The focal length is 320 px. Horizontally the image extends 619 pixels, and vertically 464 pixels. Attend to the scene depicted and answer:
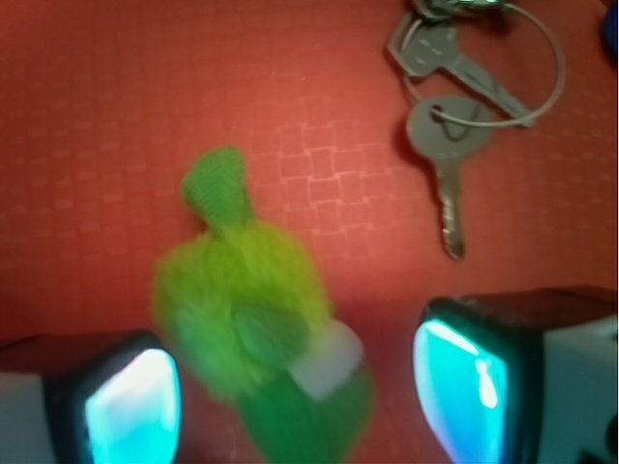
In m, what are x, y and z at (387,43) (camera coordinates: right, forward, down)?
(0.032, 0.106, -0.066)

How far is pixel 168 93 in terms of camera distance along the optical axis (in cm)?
10.0

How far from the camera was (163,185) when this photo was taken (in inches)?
3.88

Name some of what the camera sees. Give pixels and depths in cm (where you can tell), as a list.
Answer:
- keys (449, 126): 10.2 cm
- green animal (256, 319)

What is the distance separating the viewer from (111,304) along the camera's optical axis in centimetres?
9.6

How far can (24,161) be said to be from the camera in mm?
96

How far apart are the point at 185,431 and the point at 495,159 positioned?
135mm

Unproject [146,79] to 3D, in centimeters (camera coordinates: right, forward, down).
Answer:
(-4.8, 10.0, -5.1)

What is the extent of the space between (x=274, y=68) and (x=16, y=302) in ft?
0.366

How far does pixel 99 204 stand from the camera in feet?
0.316

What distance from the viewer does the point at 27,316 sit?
9.4 centimetres

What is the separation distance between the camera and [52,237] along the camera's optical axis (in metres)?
0.095

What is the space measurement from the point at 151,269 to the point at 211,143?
1.71 inches

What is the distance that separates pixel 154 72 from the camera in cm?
10.0

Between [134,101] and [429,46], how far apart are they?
0.331 feet
